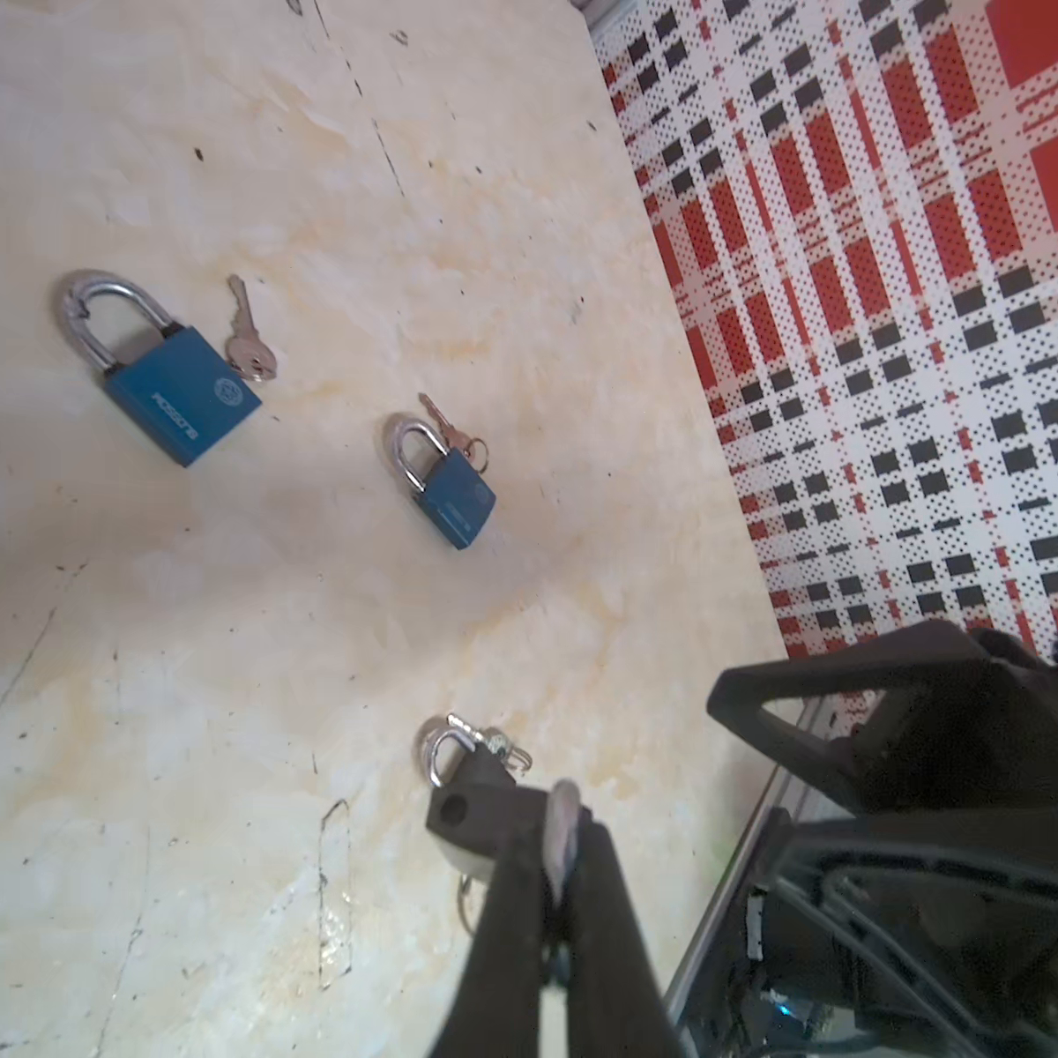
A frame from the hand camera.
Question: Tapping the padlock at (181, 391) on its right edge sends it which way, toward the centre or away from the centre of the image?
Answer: away from the centre

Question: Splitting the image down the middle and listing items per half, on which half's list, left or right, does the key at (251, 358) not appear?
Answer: right

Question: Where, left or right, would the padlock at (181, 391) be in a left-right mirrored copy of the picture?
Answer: right

